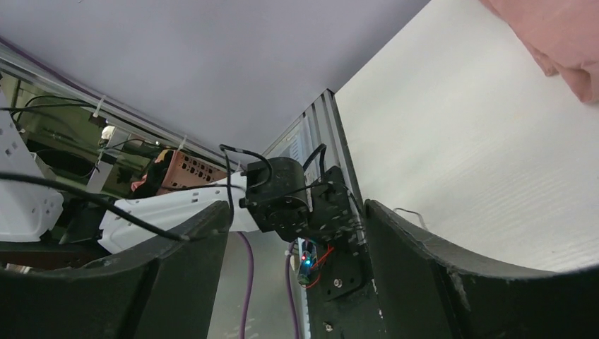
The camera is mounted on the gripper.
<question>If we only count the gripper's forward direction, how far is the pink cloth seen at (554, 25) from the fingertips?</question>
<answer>21 centimeters.</answer>
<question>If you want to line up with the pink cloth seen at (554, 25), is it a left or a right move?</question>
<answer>Right.</answer>
